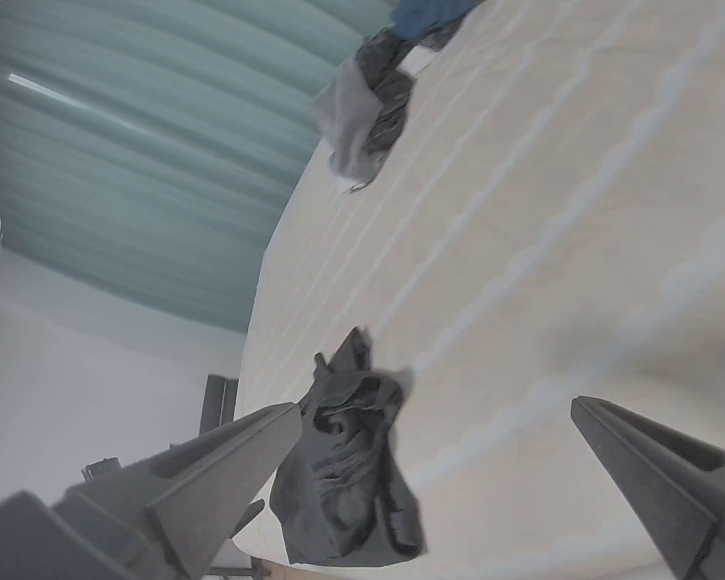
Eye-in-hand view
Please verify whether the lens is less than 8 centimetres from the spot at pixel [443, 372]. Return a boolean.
false
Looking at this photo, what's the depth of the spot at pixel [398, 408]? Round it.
24 centimetres
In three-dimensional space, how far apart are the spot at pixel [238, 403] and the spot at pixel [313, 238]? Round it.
81 centimetres
